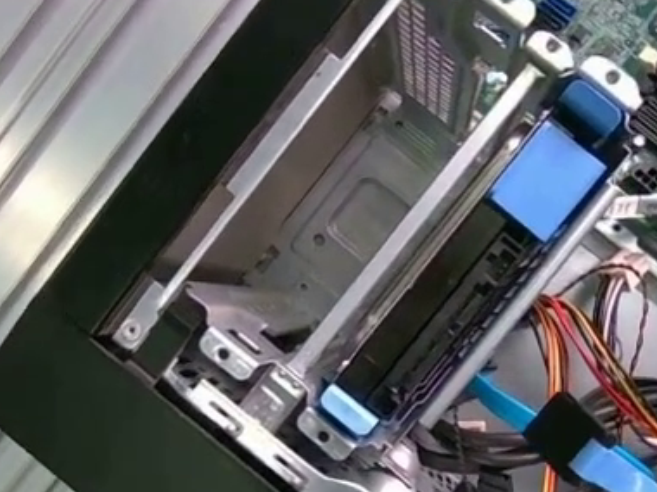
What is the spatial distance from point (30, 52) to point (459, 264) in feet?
0.976

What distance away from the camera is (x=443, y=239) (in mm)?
194

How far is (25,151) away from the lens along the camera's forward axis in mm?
386

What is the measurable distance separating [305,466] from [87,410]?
0.060 meters

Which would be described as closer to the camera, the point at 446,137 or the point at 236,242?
the point at 236,242

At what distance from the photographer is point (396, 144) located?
35.3cm

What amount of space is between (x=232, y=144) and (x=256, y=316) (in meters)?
0.072

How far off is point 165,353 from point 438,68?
15.3cm

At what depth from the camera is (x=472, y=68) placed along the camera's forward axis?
0.775 feet

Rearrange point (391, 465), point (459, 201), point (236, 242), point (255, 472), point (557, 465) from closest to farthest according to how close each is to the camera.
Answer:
point (557, 465) → point (255, 472) → point (459, 201) → point (391, 465) → point (236, 242)

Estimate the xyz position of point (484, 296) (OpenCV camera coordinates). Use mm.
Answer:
(44, 14, 191)

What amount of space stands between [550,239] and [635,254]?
0.156m

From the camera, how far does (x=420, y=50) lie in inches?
10.39

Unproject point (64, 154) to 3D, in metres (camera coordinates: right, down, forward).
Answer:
(-0.140, -0.048, 0.383)

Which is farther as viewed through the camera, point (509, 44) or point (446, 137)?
point (446, 137)

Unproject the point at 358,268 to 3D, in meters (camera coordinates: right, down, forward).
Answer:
(0.016, 0.012, 0.350)

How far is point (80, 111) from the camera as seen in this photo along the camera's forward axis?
15.11 inches

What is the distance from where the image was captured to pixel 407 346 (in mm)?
192

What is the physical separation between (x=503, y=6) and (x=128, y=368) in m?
0.140

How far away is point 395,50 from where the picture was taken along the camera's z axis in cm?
28.4

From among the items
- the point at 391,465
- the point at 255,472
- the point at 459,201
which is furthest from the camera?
the point at 391,465

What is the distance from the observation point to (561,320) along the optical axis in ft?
0.944

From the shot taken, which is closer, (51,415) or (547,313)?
(51,415)
